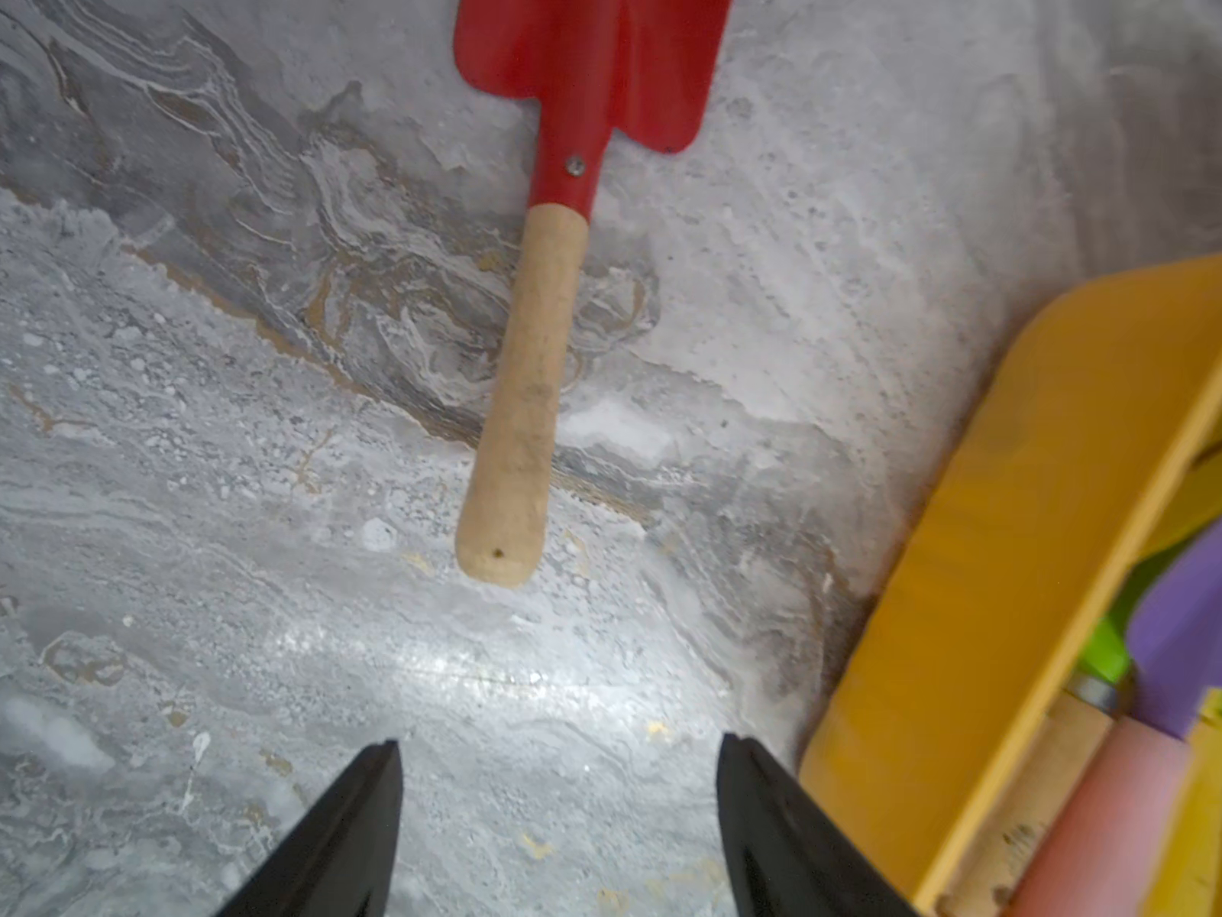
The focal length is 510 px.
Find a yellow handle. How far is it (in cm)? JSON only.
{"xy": [504, 513], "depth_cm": 11.9}
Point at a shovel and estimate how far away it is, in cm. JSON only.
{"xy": [615, 62], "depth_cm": 13.3}
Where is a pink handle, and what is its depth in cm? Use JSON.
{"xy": [1094, 864], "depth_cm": 16.0}
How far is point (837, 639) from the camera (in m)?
0.193
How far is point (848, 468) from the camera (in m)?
0.178
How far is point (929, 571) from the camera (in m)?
0.169
